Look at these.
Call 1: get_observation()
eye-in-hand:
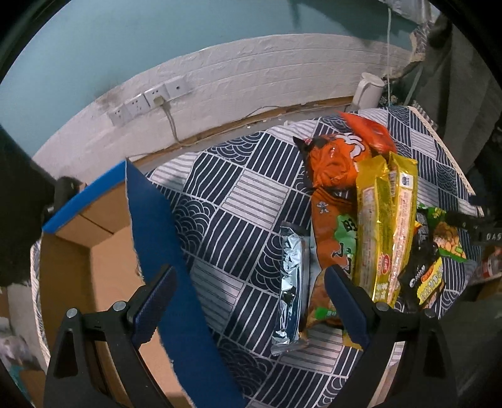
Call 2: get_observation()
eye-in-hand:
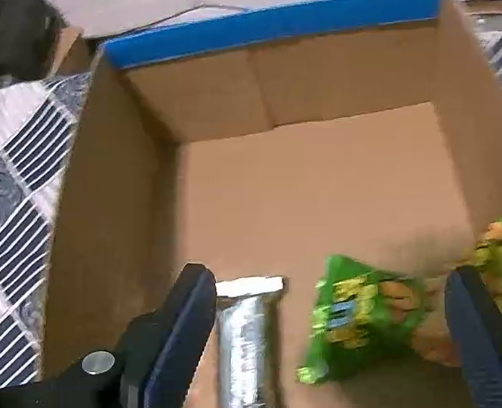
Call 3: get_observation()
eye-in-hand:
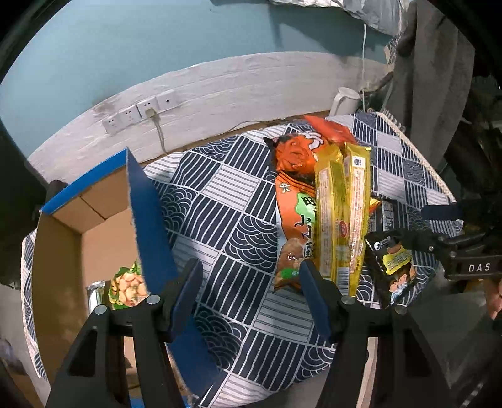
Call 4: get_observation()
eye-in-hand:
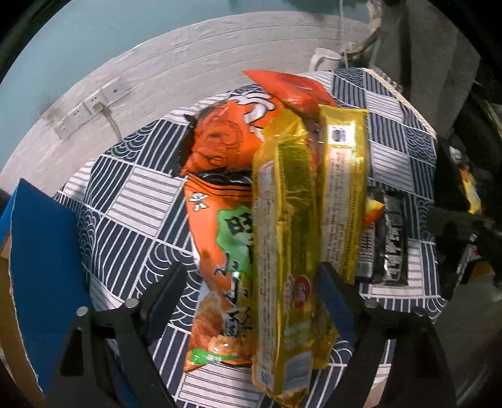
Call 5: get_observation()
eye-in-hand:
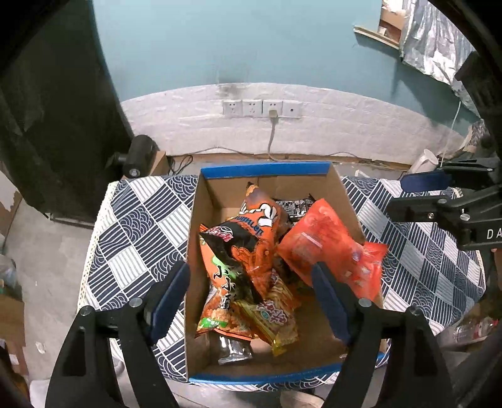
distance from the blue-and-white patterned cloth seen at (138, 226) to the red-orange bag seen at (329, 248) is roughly thirty-seven centimetres
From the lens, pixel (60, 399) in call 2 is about seven centimetres away.
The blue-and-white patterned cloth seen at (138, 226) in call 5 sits thirty-seven centimetres from the camera.
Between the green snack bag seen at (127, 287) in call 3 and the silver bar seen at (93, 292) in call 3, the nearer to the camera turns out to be the green snack bag.
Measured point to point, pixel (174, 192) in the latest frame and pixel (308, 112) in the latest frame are sixty-eight centimetres apart.
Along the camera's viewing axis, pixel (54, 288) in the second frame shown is twenty centimetres out.
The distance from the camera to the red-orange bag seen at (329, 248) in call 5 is twenty-one centimetres.
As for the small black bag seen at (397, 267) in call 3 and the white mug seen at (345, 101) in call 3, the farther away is the white mug.
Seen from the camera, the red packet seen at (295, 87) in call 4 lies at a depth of fifteen centimetres.
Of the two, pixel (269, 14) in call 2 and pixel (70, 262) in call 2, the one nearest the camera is pixel (70, 262) in call 2.
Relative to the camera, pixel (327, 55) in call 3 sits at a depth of sixty-five centimetres.
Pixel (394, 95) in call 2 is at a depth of thirty-one centimetres.
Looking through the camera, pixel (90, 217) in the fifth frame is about seventy-one centimetres away.
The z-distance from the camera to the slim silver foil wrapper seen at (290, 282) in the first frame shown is nineteen centimetres.
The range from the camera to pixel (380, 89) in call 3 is eighty-two centimetres.
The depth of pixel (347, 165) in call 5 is ninety-six centimetres.
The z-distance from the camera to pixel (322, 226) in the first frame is twenty-one centimetres.
